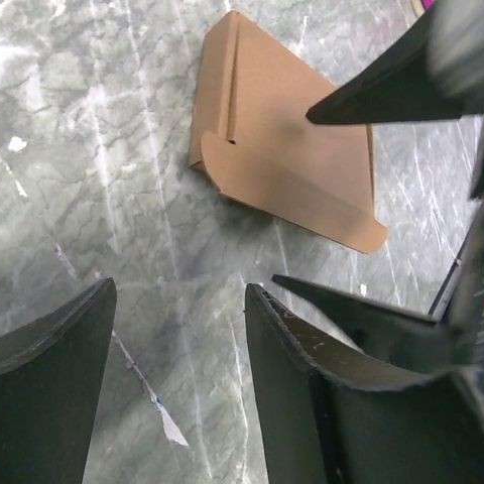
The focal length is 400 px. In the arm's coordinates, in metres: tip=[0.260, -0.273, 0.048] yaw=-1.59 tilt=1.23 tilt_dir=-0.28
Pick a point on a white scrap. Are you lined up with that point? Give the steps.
White scrap: pixel (172, 431)
Spot straight below the gripper: (134, 299)
Offset right in the picture ≈ 0.024 m
Offset up in the picture ≈ -0.057 m
Picture right, in the arm's axes = (cos(yaw), sin(yaw)) = (cos(-1.59), sin(-1.59)) = (-0.019, -1.000)
Picture up, in the arm's axes = (-sin(yaw), cos(yaw)) = (1.000, -0.019)
Move = offset right × picture right + offset up × picture up = 0.024 × (-0.019, -1.000) + (-0.057) × (1.000, -0.019) = (-0.057, -0.023) m
Goal = tip + move = (0.260, -0.273) + (-0.057, -0.023) = (0.203, -0.296) m
Distance to move = √((-0.057)² + (-0.023)²) = 0.061 m
Lined up (within 0.02 m)? 0.061 ≥ 0.02, so no
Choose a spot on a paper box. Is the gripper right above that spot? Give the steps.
Paper box: pixel (286, 150)
Spot straight below the gripper: (134, 299)
Offset right in the picture ≈ 0.066 m
Offset up in the picture ≈ 0.081 m
Picture right, in the arm's axes = (cos(yaw), sin(yaw)) = (cos(-1.59), sin(-1.59)) = (-0.019, -1.000)
Picture up, in the arm's axes = (-sin(yaw), cos(yaw)) = (1.000, -0.019)
Move = offset right × picture right + offset up × picture up = 0.066 × (-0.019, -1.000) + 0.081 × (1.000, -0.019) = (0.080, -0.068) m
Goal = tip + move = (0.260, -0.273) + (0.080, -0.068) = (0.340, -0.341) m
Distance to move = √(0.080² + (-0.068)²) = 0.105 m
Lined up (within 0.02 m)? 0.105 ≥ 0.02, so no
